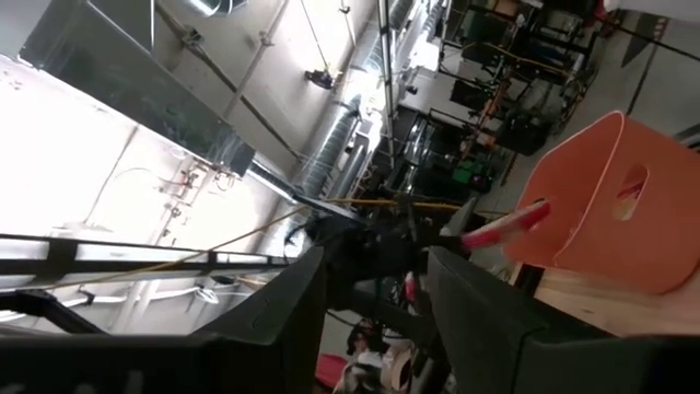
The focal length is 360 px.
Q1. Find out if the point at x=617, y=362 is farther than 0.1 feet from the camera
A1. yes

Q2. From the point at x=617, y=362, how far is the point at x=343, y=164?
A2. 16.8 feet

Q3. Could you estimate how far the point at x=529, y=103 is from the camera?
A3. 13.7 feet

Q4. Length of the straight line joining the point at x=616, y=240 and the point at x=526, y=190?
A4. 0.8 feet

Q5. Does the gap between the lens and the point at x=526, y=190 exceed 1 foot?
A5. yes

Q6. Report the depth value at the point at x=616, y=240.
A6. 1.2 feet

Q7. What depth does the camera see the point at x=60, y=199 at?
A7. 6.9 feet

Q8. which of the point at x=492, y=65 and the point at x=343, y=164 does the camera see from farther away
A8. the point at x=343, y=164

